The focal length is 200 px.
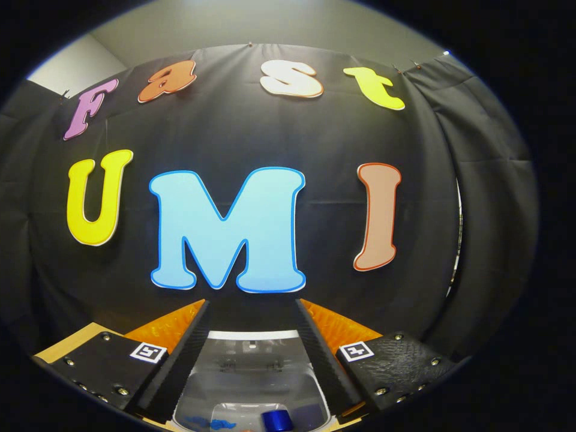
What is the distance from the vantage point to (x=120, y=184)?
336mm

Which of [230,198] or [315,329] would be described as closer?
[315,329]

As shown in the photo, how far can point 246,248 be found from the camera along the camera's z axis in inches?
14.37

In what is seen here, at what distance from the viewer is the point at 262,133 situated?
39.7 centimetres

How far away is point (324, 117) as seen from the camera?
0.426m

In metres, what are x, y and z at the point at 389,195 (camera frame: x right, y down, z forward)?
(0.264, -0.059, 0.440)

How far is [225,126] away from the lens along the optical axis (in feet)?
1.269

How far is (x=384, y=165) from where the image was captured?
43.6 centimetres

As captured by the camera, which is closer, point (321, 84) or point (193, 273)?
point (193, 273)

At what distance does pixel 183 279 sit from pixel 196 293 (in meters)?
0.049

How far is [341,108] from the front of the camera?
438 mm

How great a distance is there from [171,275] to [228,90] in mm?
557

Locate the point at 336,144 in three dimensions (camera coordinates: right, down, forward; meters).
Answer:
(0.122, -0.193, 0.422)

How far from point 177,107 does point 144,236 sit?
40.0 cm

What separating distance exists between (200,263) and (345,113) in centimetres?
56.1

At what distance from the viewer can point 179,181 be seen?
13.89 inches

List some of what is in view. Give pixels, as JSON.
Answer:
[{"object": "blue pop can", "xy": [277, 419]}]

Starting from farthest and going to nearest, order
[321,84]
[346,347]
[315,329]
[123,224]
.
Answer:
1. [321,84]
2. [123,224]
3. [315,329]
4. [346,347]
